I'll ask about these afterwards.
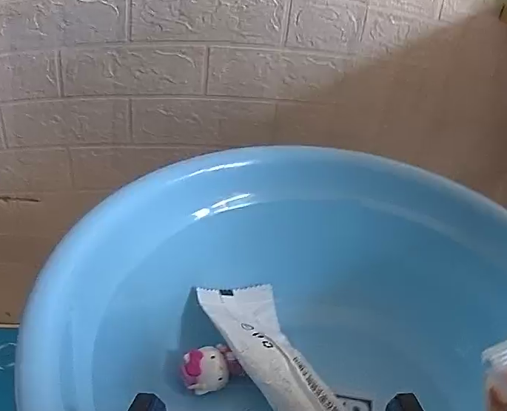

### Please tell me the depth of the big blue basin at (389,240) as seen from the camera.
260 millimetres from the camera.

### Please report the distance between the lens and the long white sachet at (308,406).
I'd say 198 millimetres.

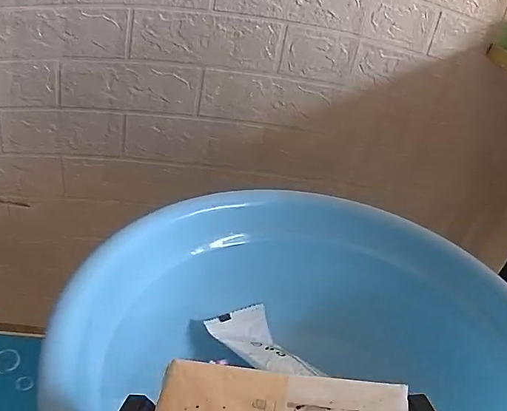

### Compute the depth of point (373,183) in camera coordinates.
Around 714 millimetres.

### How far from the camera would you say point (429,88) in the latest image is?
Around 627 millimetres.

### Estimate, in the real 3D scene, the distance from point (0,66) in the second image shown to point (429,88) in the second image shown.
Looks like 621 millimetres.

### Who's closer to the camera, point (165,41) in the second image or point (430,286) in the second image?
Point (430,286) in the second image.

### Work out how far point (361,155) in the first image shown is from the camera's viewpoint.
263 millimetres.

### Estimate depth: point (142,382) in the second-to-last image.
Somewhere near 187 millimetres.

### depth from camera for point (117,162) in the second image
Around 670 millimetres.

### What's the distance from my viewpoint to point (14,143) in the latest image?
Around 635 millimetres.

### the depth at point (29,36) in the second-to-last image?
The camera is 538 millimetres from point (29,36) in the second-to-last image.

